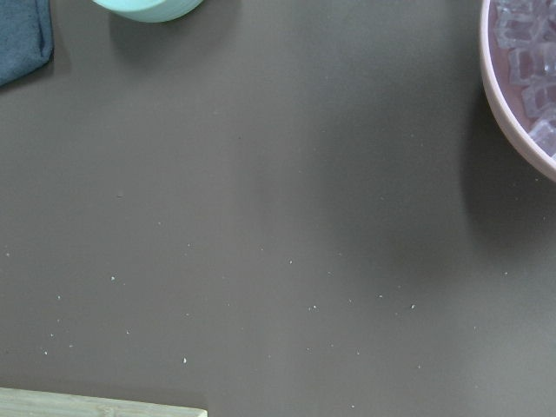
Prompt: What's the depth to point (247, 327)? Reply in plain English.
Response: Point (247, 327) lies at roughly 32.8 centimetres from the camera.

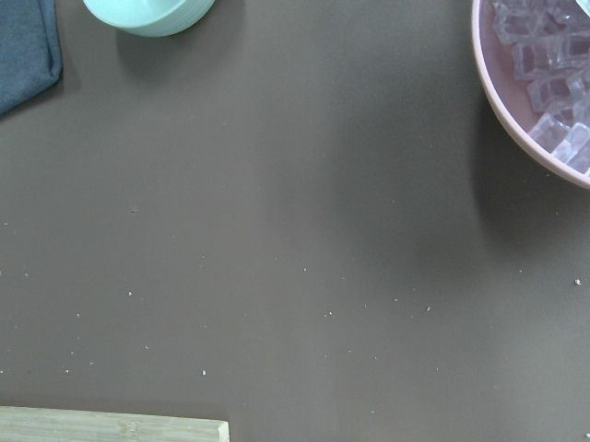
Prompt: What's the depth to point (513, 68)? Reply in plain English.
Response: Point (513, 68) lies at roughly 28.0 centimetres from the camera.

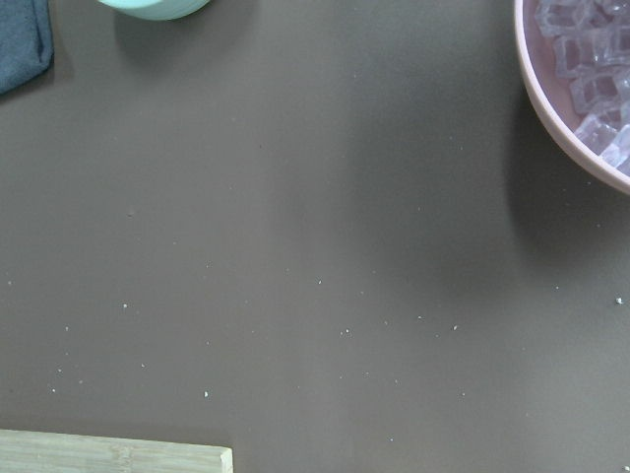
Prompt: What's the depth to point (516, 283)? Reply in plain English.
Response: Point (516, 283) lies at roughly 29.2 centimetres from the camera.

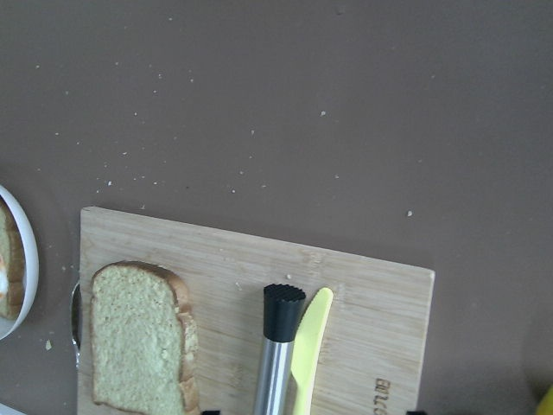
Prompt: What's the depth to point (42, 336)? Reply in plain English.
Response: Point (42, 336) lies at roughly 45.2 centimetres from the camera.

